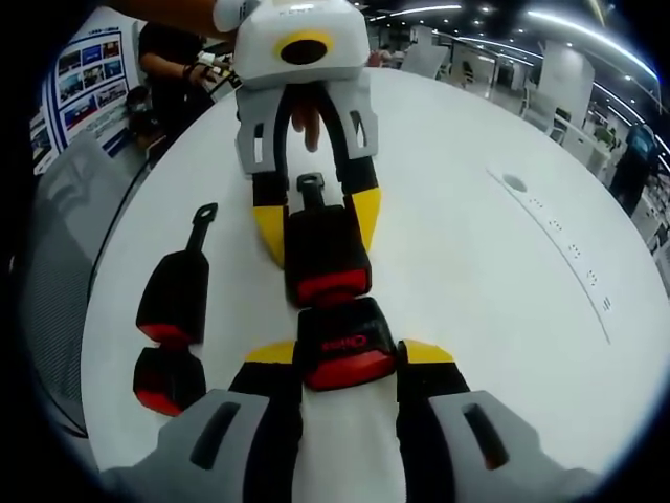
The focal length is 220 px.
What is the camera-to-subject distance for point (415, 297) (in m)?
0.15

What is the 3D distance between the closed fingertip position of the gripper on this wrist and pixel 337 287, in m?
0.04

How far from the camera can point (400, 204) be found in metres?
0.21

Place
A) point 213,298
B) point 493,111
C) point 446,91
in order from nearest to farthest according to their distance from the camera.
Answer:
point 213,298, point 493,111, point 446,91

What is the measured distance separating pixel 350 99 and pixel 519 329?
0.678ft

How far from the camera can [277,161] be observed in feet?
0.43

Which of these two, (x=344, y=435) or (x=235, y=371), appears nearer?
(x=344, y=435)

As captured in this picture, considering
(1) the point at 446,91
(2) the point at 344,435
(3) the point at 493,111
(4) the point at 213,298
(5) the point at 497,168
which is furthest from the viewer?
(1) the point at 446,91

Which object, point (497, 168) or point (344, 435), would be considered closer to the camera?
point (344, 435)

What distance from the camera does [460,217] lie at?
198mm

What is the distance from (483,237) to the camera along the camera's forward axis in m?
0.18

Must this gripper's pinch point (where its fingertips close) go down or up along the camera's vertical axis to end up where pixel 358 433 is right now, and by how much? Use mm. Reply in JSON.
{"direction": "down", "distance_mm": 41}

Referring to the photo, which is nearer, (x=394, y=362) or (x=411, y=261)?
(x=394, y=362)

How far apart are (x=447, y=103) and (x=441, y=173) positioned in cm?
47.1

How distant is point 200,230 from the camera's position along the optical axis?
19.2 centimetres

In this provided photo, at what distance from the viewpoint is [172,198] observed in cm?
24.4

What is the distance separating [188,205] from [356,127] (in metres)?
0.22

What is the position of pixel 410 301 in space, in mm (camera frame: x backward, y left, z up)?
(-145, -48, -36)

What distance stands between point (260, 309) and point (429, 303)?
4.66 inches

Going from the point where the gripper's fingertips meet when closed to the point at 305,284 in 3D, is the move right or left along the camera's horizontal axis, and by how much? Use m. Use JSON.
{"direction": "left", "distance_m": 0.025}

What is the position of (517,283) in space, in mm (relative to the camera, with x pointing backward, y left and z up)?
(-146, -153, -30)

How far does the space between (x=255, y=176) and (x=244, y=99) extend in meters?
0.05

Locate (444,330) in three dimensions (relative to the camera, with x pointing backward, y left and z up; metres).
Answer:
(-0.129, -0.068, -0.054)

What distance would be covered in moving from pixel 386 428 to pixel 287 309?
0.328ft

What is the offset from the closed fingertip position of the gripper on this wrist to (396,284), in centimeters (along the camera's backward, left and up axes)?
(-2.9, -3.5, 3.6)

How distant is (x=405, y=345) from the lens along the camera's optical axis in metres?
0.10

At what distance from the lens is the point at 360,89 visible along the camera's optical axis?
0.12m
